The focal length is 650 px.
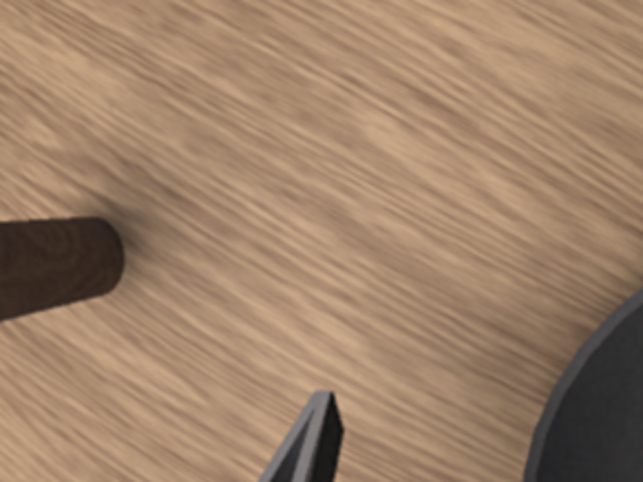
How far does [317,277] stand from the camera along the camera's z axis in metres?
0.181

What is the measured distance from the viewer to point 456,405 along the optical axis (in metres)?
0.172

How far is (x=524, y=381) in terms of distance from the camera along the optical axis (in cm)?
16.7

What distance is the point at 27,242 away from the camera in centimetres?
15.7

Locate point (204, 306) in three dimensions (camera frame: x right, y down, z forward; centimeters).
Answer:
(-3.5, 1.9, 19.1)

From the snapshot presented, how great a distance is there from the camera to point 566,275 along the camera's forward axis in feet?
0.530

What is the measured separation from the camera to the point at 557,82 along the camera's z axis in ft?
0.521

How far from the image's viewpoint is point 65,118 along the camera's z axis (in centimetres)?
20.2

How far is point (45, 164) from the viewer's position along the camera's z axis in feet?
0.672

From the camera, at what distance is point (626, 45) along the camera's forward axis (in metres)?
0.153
